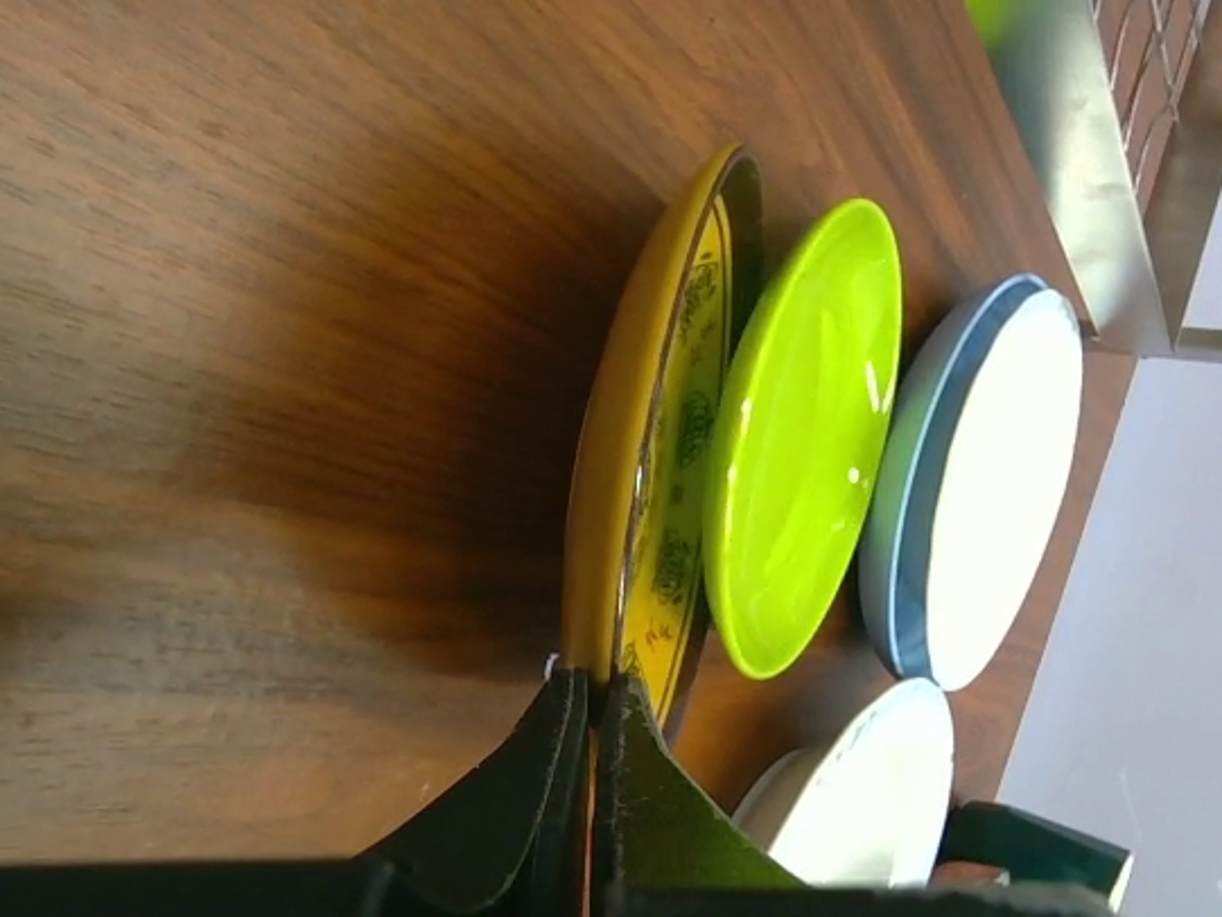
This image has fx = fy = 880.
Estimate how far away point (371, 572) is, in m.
0.188
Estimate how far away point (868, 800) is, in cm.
41.4
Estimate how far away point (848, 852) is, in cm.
42.8
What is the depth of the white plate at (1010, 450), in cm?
38.6
